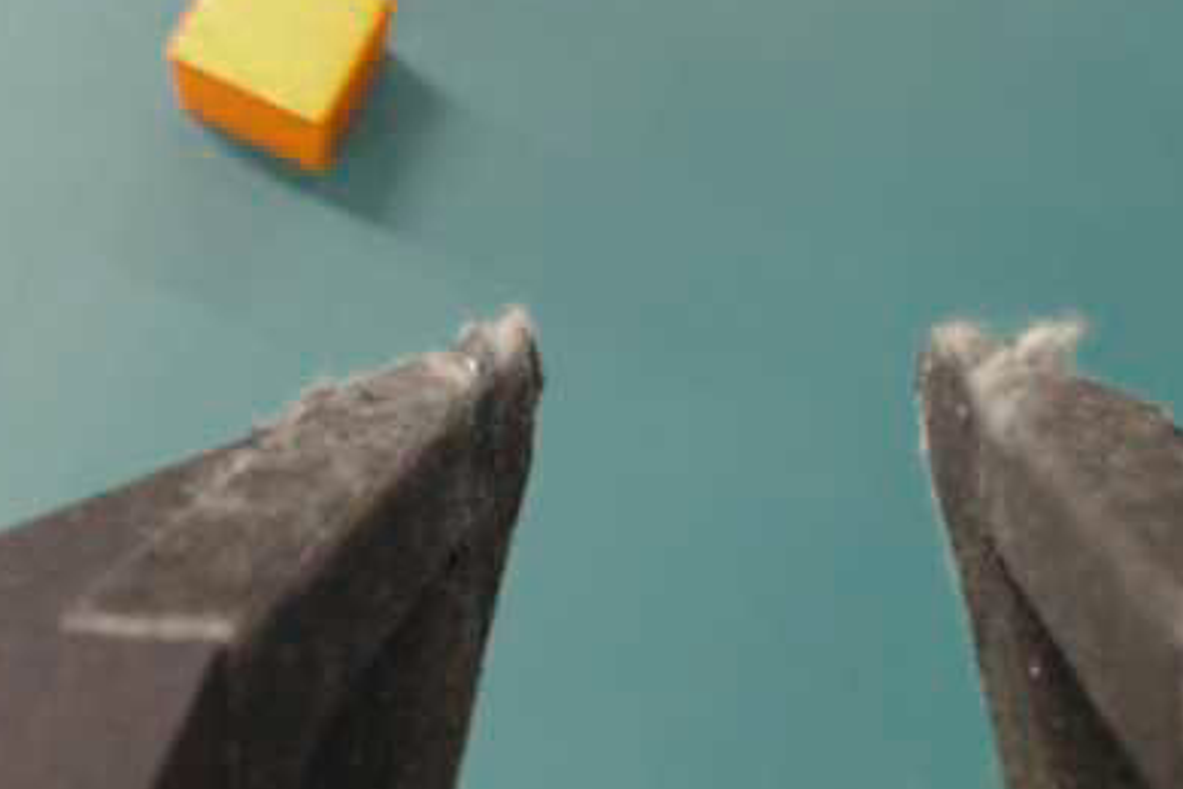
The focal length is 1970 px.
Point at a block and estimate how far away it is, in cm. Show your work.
Location: (280, 44)
Edge pixels: (188, 3), (368, 93)
Size in pixels = sqrt((368 - 188)^2 + (93 - 3)^2) = 201 px
Real size: about 3.1 cm
Depth = focal length * real size / size in pixels = 1970 * 3.1 / 201 = 30.4 cm
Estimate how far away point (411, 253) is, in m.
0.321
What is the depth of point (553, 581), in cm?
31.5
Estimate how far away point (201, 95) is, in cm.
30.7
